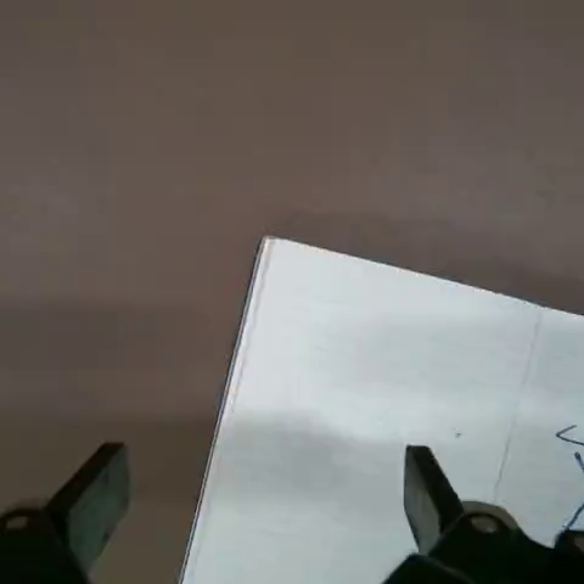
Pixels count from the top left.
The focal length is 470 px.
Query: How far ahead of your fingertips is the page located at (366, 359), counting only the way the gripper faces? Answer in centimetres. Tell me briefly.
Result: About 7.7 centimeters.
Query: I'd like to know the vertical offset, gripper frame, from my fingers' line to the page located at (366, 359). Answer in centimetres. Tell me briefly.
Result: 1.1 centimeters up.
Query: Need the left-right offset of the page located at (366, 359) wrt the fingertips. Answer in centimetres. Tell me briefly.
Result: 4.2 centimeters right, approximately.
